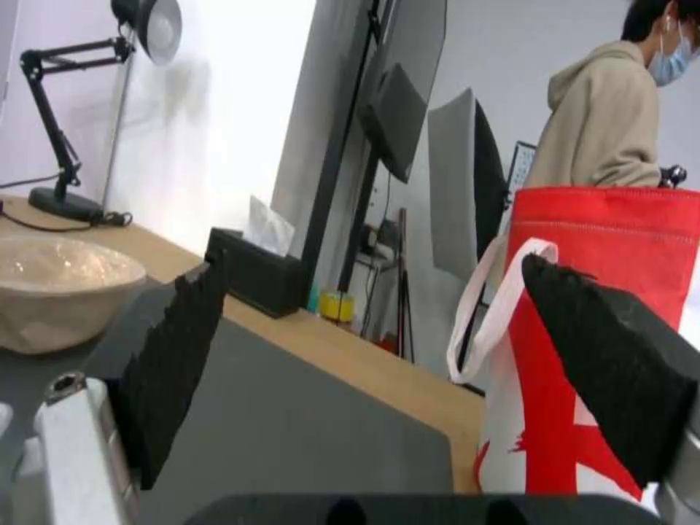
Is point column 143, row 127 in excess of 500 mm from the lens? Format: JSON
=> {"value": true}
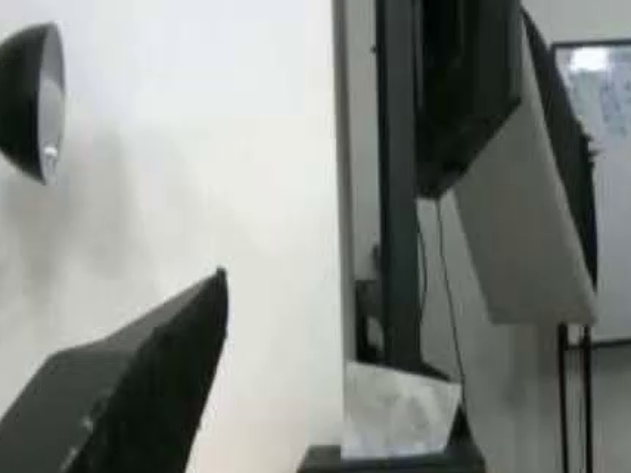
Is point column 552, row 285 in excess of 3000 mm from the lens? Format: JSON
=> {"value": false}
